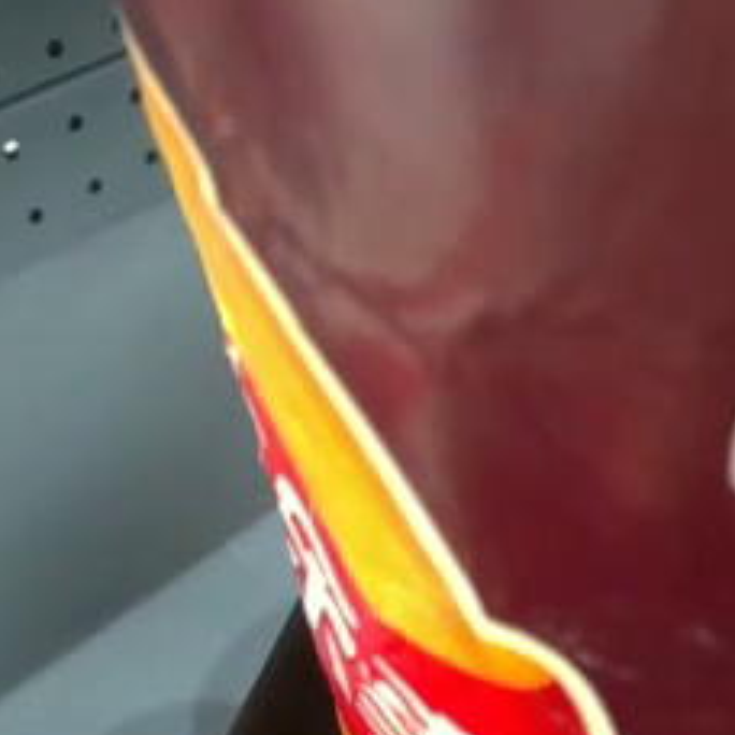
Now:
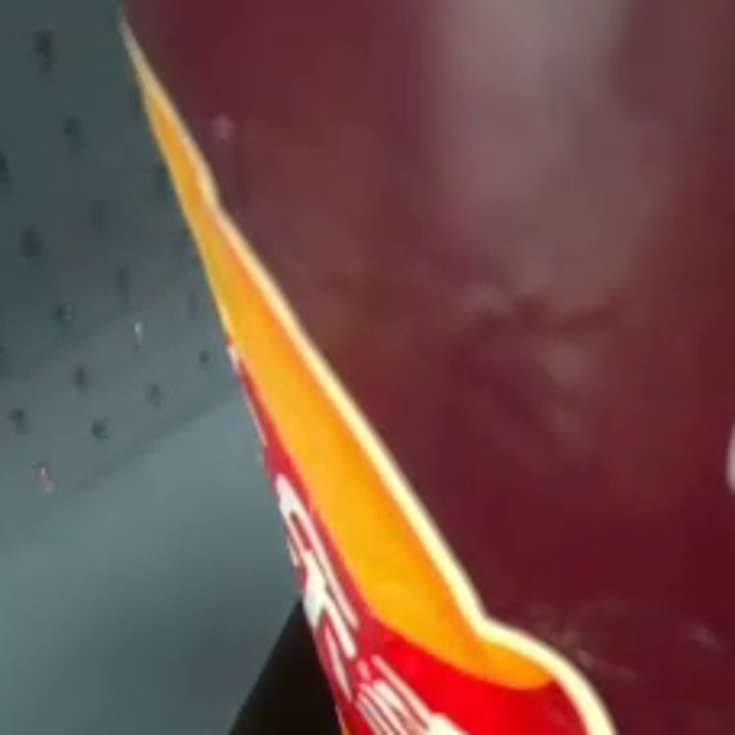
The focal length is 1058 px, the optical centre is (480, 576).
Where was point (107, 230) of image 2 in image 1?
out of view
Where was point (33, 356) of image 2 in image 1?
[94, 62]
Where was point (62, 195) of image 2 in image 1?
out of view
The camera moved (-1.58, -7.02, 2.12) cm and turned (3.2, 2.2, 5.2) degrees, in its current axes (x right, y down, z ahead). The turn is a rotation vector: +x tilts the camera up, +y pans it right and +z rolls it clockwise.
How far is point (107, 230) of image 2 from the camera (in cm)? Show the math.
Same point in image 1: out of view, so can't triangulate
Depth ≈ 33.3 cm
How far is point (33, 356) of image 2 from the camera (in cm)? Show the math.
Same point in image 1: (94, 62)
Lens distortion: small
Without the rotation = (94, 62) rotated by (-3.2, -2.2, -5.2) degrees = (15, 164)
Parallax in y = 164 - 356 = -192 px
Pixels from centre = 164 - 576 = -412 px
Depth = (focal length · move down - pixels from centre · move ahead) / parallax = (1058 · (-7.02) - (-412) · 2.12) / (-192) = (-7427.16 - (-873.44)) / (-192) = -6553.72 / (-192) = 34.1 cm
